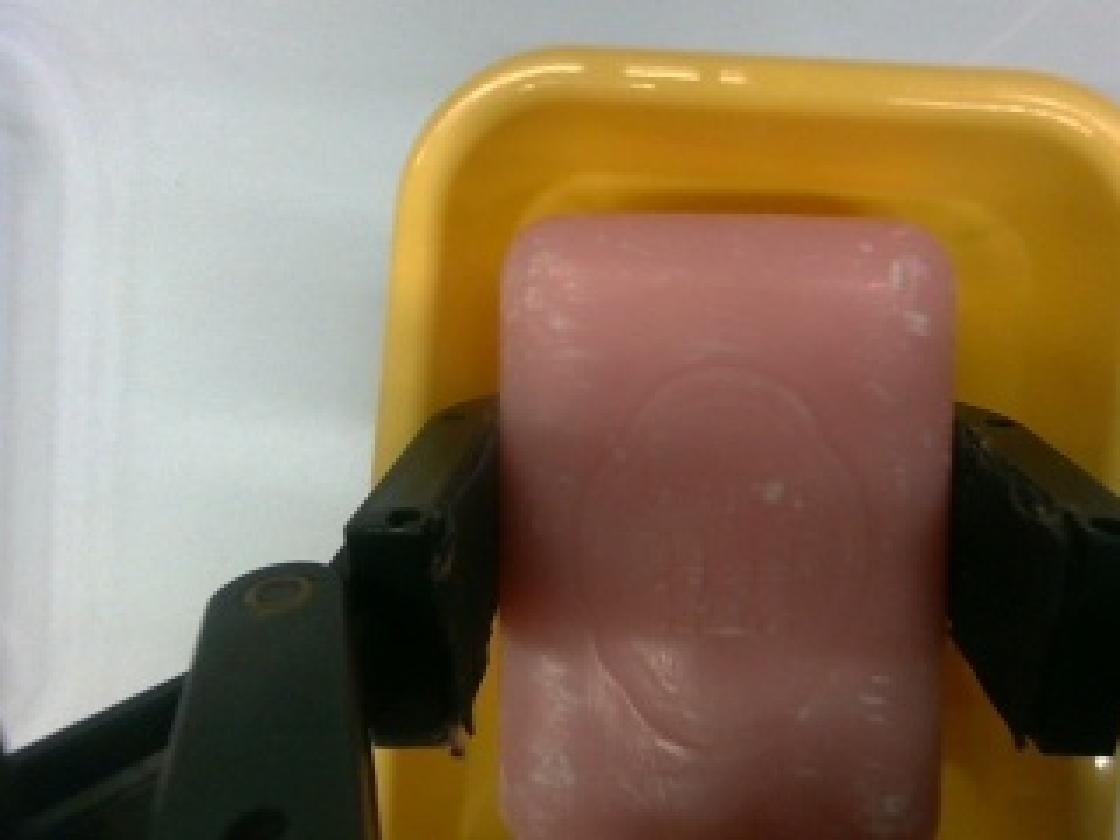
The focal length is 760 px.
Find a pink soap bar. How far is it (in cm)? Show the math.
Position in the image: (726, 341)
Edges: (505, 526), (946, 526)
Size in pixels = 946 - 505 = 441 px
Actual size ≈ 4.5 cm
Distance from the camera = focal length * actual size / size in pixels = 760 * 4.5 / 441 = 7.8 cm
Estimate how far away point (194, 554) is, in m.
0.137
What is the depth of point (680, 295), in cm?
7.3
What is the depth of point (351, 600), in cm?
6.6
